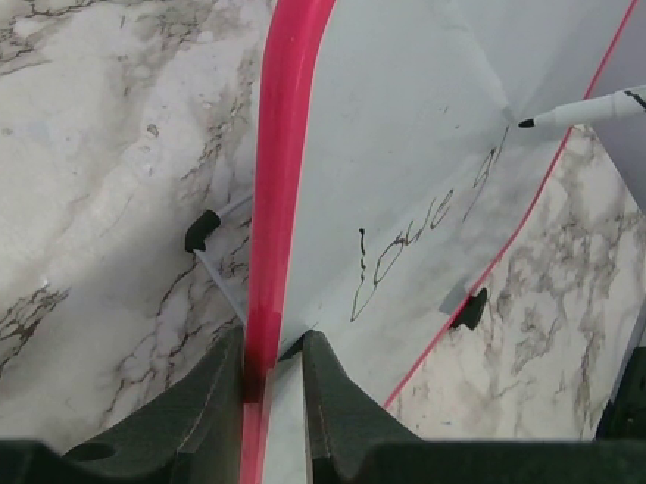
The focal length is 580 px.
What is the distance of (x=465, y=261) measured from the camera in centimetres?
30.1

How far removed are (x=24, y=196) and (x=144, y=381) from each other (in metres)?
0.105

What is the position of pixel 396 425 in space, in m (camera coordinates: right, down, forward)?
(0.011, 0.028, 0.086)

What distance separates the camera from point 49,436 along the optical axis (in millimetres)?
245

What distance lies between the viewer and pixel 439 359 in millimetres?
409

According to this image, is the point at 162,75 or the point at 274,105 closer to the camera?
the point at 274,105

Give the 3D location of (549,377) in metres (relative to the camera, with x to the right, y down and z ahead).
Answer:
(0.191, 0.114, 0.486)

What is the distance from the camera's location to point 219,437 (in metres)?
0.088

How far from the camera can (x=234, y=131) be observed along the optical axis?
350mm

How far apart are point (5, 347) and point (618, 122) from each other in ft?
2.205

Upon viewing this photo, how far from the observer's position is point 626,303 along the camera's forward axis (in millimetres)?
601

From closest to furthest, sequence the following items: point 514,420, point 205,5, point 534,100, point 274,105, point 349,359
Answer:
point 274,105 → point 349,359 → point 534,100 → point 205,5 → point 514,420

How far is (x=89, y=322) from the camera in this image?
10.59 inches

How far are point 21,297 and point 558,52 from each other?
0.247 metres

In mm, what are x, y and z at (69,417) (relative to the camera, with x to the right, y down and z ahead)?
(-115, 79, 253)

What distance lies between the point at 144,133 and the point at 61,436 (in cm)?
16.1

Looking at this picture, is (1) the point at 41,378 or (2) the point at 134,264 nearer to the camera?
(1) the point at 41,378

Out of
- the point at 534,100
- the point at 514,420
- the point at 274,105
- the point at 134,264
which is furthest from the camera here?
the point at 514,420

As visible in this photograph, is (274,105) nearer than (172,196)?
Yes

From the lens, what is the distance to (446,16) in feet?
0.394

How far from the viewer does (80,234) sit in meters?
0.277

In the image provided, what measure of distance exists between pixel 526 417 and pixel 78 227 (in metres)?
0.361

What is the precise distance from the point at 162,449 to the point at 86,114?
0.262 metres
